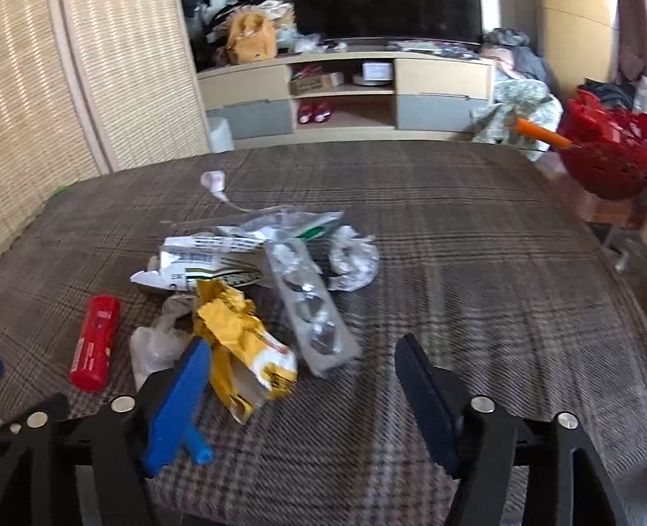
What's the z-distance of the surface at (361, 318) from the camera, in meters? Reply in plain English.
The z-distance from the camera to the surface at (361, 318) is 0.247 m.

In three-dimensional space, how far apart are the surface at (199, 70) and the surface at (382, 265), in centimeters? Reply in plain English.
Straight-line distance, the surface at (199, 70) to the surface at (382, 265): 171.2 cm.

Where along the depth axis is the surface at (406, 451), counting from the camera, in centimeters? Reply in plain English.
The surface at (406, 451) is at a depth of 16.6 cm.

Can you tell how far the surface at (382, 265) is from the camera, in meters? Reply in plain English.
The camera is separated from the surface at (382, 265) by 0.290 m.

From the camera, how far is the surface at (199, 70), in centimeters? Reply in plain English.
The camera is separated from the surface at (199, 70) by 143.2 cm.

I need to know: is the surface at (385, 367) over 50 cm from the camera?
No.

